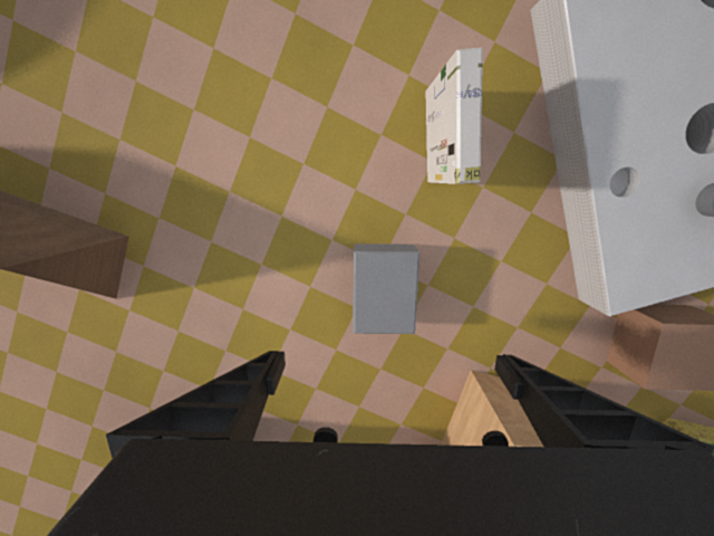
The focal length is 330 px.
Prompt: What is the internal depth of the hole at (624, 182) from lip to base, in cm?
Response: 0.6 centimeters

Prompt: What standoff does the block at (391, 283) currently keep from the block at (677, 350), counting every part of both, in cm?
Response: 10.7 centimeters

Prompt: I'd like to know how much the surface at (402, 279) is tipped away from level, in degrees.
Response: 0 degrees

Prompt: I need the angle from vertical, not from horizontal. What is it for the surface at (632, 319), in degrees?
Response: 0 degrees

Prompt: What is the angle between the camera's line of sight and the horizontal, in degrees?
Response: 75 degrees

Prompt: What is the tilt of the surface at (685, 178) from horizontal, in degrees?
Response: 0 degrees

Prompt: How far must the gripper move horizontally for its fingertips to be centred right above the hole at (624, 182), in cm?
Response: 11.3 centimeters

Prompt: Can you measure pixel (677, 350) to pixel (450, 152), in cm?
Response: 14.1 centimeters

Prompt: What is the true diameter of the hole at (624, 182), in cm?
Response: 1.2 centimeters

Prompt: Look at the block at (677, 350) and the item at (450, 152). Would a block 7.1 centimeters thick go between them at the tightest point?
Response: yes

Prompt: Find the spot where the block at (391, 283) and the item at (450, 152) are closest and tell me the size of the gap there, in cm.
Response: 3.0 centimeters

